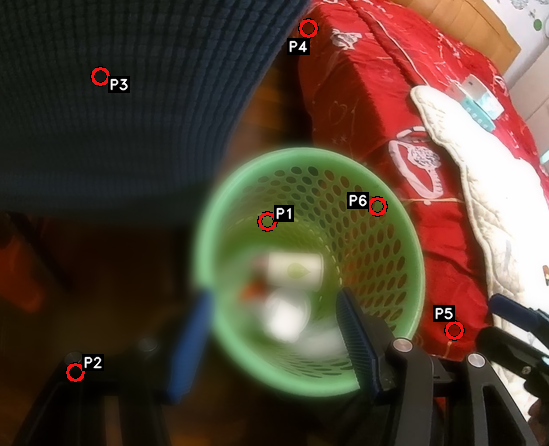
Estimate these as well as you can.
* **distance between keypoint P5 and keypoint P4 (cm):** 115
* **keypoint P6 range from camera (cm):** 33
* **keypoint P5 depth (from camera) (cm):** 26
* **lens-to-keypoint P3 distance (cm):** 11
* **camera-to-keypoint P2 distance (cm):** 5
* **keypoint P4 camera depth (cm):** 90
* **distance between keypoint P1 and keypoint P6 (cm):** 19
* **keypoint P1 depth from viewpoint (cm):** 45
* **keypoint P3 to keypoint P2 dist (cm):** 14
